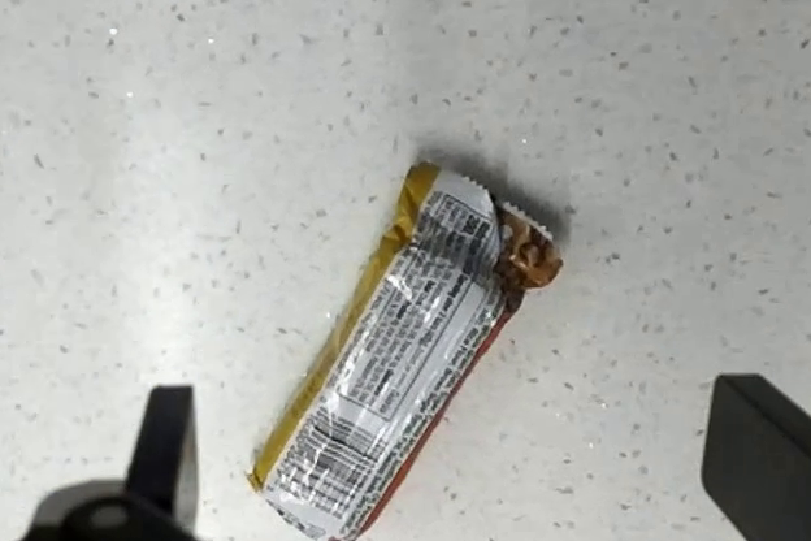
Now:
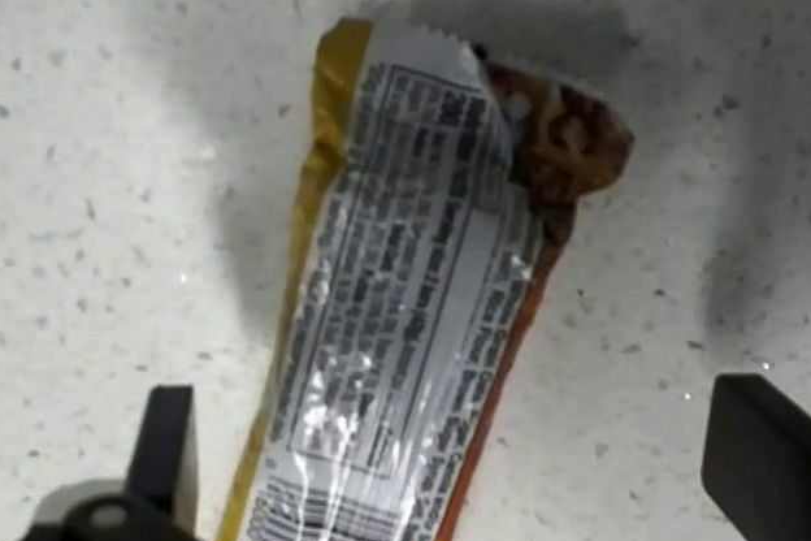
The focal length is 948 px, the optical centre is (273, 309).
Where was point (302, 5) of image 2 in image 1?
[398, 145]
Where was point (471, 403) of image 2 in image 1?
[444, 388]
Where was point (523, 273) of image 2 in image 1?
[490, 322]
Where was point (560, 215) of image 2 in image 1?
[516, 296]
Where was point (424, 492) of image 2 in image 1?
[405, 434]
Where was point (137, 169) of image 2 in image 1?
[274, 210]
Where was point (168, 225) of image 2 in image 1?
[283, 247]
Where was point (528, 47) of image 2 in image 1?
[517, 200]
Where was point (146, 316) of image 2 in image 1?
[253, 298]
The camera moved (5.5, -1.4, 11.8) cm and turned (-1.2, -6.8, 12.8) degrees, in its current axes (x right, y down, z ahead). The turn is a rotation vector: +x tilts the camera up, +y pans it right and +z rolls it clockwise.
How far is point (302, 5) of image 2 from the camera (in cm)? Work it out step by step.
Match in image 1: (398, 145)
Lens distortion: small
With the camera's turn undone = (398, 145) rotated by (1.2, 6.8, -12.8) degrees = (472, 84)
Disparity in x = 472 − 302 = 170 px
Pixels from centre = 472 − 273 = 199 px
Depth = (focal length × move right − pixels from centre × move ahead) ÷ disparity = (948 × 5.5 − 199 × 11.8) ÷ 170 = (5214 − 2348.2) ÷ 170 = 2865.8 ÷ 170 = 16.9 cm
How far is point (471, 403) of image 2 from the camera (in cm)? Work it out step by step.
Match in image 1: (444, 388)
Lens distortion: small
With the camera's turn undone = (444, 388) rotated by (1.2, 6.8, -12.8) degrees = (574, 317)
Disparity in x = 574 − 471 = 103 px
Pixels from centre = 574 − 273 = 301 px
Depth = (focal length × move right − pixels from centre × move ahead) ÷ disparity = (948 × 5.5 − 301 × 11.8) ÷ 103 = (5214 − 3551.8) ÷ 103 = 1662.2 ÷ 103 = 16.1 cm
